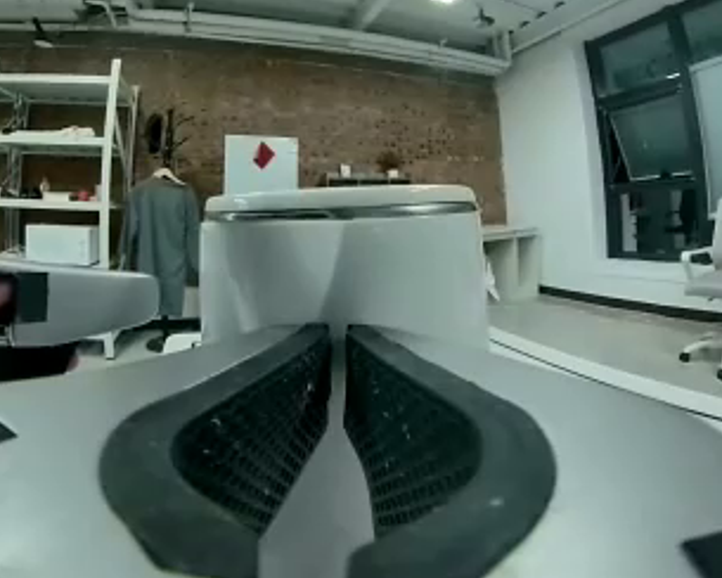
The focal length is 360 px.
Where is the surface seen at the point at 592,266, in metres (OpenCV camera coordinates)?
(2.177, -0.080, 3.176)

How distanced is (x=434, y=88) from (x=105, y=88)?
3.11 metres

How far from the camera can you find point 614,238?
309.9 centimetres

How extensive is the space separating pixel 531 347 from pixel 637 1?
3.45 metres

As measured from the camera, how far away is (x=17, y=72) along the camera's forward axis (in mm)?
1871

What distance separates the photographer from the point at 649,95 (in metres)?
2.40

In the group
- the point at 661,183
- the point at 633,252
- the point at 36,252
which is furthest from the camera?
the point at 633,252

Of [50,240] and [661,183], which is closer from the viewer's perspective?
[50,240]

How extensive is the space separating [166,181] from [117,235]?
668mm

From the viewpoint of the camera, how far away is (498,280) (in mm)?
3641

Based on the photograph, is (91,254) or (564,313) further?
(564,313)

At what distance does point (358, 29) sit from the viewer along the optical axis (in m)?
2.65

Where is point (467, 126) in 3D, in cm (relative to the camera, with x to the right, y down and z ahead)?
(120.4, -169.5, 355.6)

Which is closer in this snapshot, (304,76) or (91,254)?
(91,254)

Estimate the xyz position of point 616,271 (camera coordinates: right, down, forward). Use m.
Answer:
(2.284, -0.008, 2.969)

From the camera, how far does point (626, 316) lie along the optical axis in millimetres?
2799

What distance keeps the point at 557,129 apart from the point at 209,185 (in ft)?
11.05

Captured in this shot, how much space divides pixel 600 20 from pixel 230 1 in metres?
3.52

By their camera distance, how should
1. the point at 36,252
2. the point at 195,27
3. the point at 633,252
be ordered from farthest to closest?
the point at 633,252, the point at 195,27, the point at 36,252

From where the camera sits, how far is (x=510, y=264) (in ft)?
11.46

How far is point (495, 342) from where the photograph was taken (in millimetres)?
636

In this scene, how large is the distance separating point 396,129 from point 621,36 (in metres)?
2.43

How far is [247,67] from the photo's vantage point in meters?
2.60
